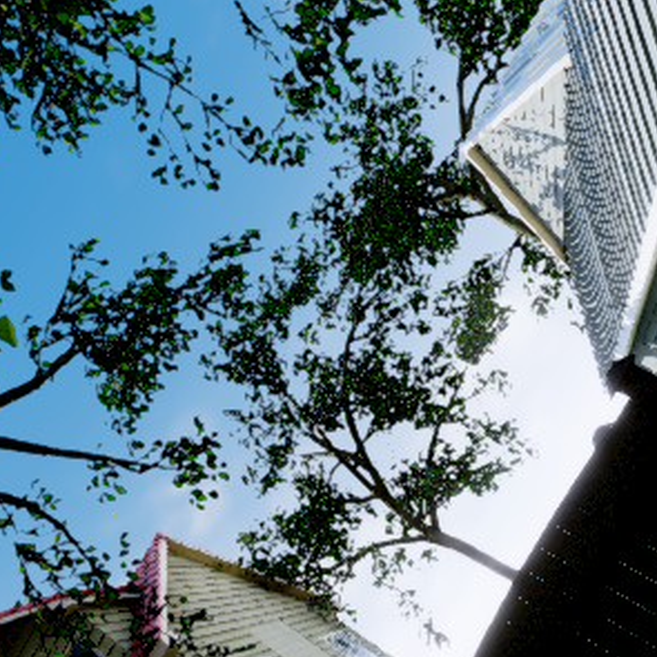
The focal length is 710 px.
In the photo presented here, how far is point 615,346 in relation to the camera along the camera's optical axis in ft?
57.5

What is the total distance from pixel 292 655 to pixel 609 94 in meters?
11.4

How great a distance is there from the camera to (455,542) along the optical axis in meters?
21.7

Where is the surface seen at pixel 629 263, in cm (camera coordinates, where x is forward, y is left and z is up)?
(1330, -544, 104)

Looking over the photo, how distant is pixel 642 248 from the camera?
11.9m

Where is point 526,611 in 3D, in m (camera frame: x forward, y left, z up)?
(4.98, -1.47, -2.11)

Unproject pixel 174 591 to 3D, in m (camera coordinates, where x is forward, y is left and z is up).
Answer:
(13.56, 3.08, -5.31)

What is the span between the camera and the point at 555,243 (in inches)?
923

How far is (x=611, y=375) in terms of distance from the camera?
526 cm

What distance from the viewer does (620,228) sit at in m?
13.1

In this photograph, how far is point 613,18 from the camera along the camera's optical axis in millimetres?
10398

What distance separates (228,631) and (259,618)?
178 cm

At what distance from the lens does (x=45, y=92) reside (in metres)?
11.7

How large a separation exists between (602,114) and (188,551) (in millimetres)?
12190

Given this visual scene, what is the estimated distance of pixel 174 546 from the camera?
15.9 metres
